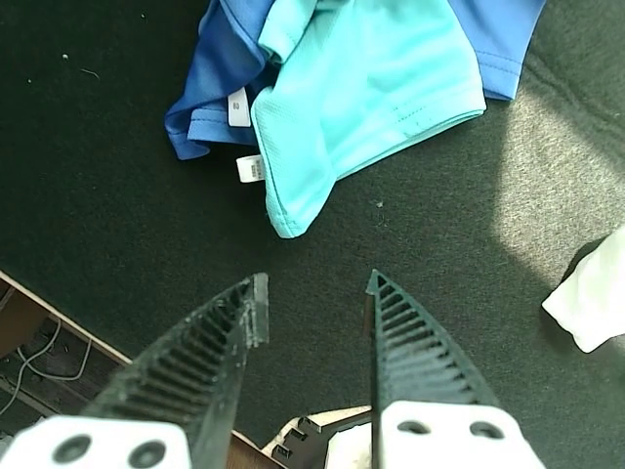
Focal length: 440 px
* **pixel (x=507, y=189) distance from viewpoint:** 251 millimeters.
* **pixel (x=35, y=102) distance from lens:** 263 millimeters.
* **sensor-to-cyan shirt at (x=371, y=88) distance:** 223 millimeters.
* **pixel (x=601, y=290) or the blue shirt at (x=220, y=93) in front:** The blue shirt at (x=220, y=93).
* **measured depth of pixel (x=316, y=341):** 280 millimeters.
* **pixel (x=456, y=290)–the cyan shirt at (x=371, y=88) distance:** 129 millimeters.
